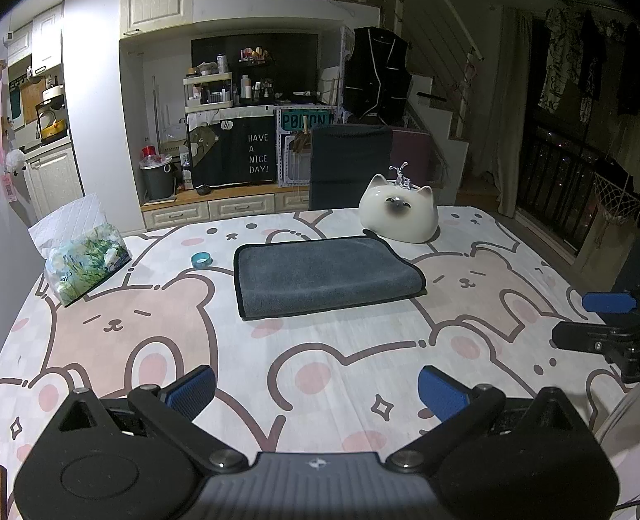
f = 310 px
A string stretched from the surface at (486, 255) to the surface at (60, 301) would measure 89.3 cm.
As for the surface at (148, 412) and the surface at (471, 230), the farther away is the surface at (471, 230).
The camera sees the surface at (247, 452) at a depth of 27.3 cm.
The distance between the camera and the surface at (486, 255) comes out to 63.2 cm.
